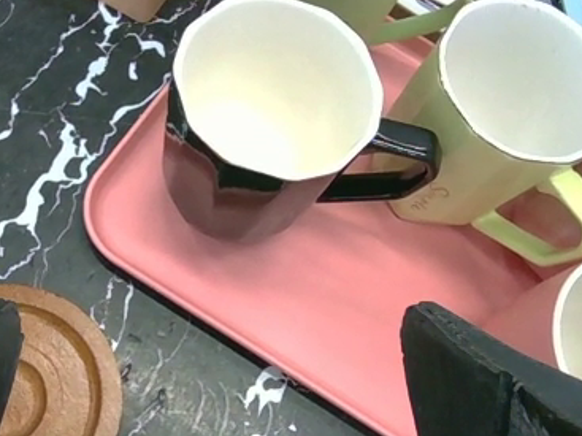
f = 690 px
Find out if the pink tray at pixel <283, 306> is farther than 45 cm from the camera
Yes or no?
no

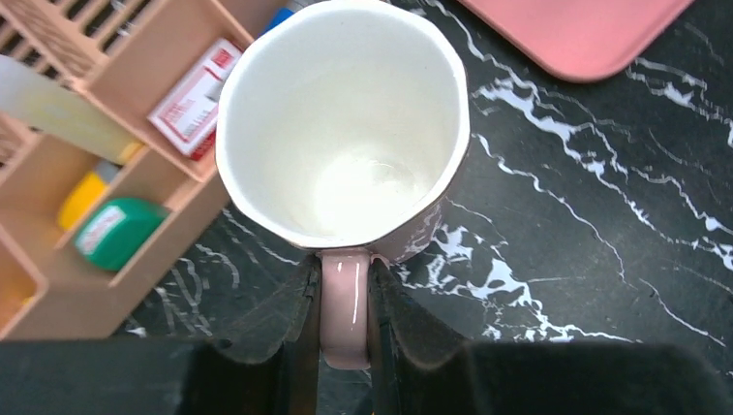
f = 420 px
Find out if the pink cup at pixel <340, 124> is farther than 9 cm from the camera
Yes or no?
yes

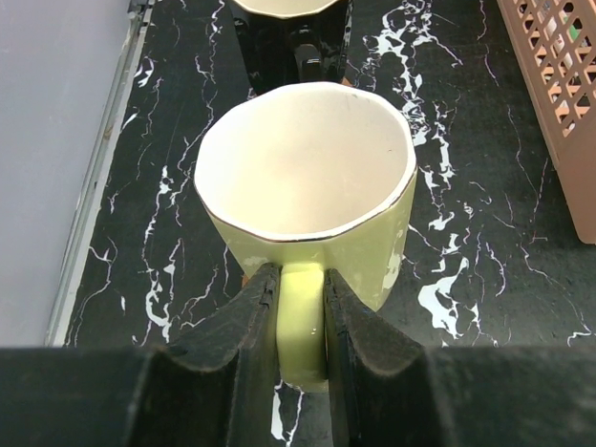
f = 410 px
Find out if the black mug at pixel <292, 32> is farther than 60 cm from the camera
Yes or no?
no

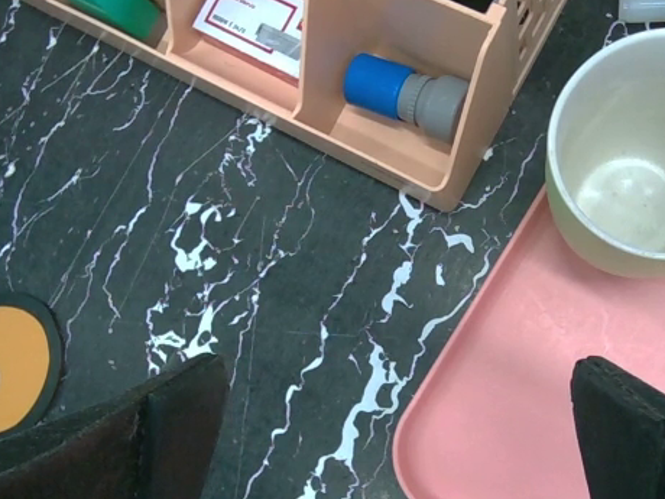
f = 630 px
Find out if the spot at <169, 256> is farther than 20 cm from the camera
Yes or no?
yes

